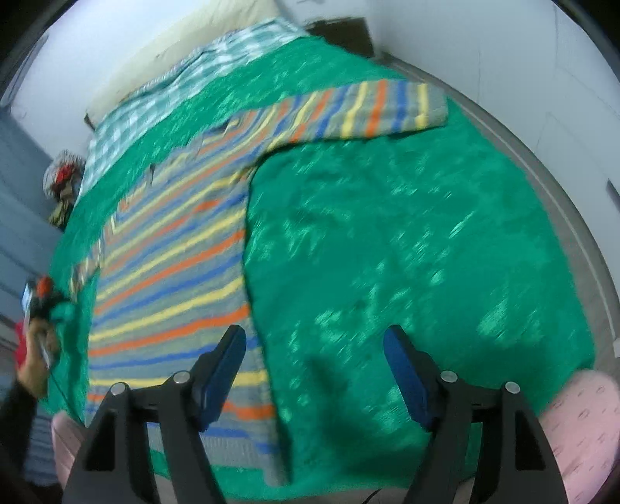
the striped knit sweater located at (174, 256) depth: 269 mm
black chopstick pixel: no black chopstick in this image
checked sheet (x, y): (186, 97)
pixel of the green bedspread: (387, 240)
